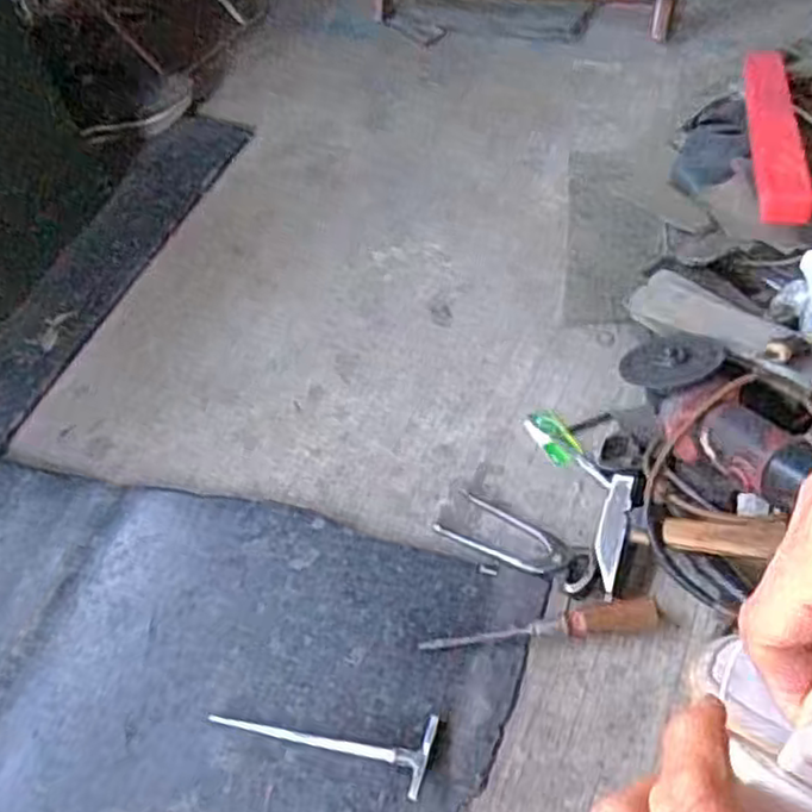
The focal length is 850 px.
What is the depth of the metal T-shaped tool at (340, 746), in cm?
69.0
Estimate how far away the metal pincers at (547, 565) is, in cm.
77.5
